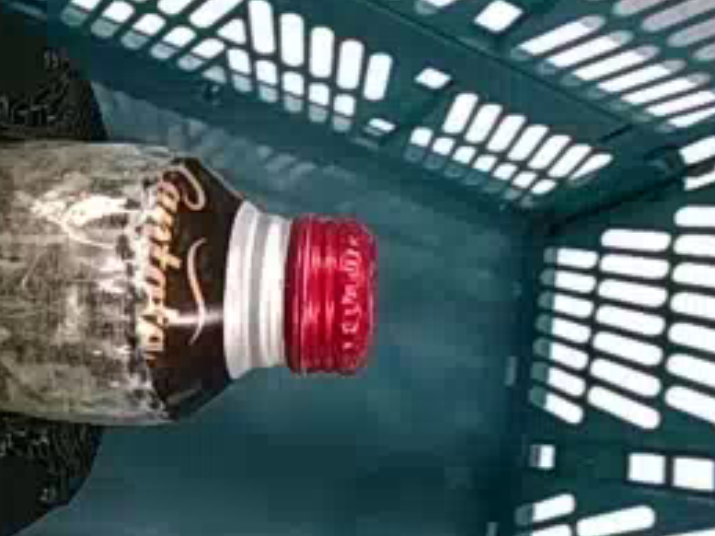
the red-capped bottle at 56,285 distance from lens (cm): 13.5
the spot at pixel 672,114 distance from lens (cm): 26.0
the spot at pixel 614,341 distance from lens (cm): 29.9
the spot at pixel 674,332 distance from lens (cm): 27.0
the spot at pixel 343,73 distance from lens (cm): 26.9
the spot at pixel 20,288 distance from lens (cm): 13.5
